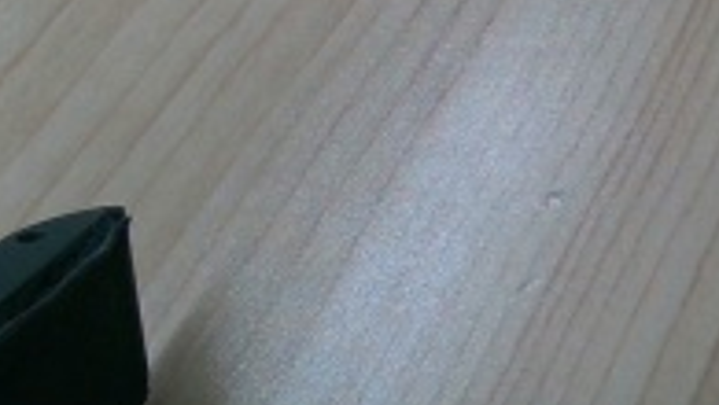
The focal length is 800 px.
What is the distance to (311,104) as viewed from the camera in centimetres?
12.3

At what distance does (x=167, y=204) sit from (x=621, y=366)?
67mm

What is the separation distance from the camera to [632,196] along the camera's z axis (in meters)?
0.108

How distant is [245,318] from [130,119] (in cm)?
3.8

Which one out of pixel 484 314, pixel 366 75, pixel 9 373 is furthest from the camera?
pixel 366 75

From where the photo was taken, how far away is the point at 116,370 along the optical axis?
8.6cm

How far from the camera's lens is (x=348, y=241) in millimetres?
111

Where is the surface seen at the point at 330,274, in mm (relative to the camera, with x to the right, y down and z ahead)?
(-4, 10, 109)

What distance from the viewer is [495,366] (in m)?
0.100

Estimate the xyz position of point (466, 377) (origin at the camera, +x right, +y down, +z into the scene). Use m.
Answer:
(0.014, 0.022, 0.100)

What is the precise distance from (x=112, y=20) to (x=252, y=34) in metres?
0.024

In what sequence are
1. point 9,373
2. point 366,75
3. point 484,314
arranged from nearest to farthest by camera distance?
point 9,373
point 484,314
point 366,75

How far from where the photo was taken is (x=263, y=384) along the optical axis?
0.103m

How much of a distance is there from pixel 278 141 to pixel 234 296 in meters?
0.025

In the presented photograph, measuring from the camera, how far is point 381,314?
10.5 centimetres

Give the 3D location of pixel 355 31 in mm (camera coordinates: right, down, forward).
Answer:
(0, -27, 128)

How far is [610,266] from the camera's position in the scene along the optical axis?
104 millimetres

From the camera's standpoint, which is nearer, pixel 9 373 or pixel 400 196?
pixel 9 373

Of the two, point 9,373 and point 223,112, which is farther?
point 223,112

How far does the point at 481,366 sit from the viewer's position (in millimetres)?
100

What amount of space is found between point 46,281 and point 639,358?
68 mm

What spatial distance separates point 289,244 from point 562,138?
0.042 metres
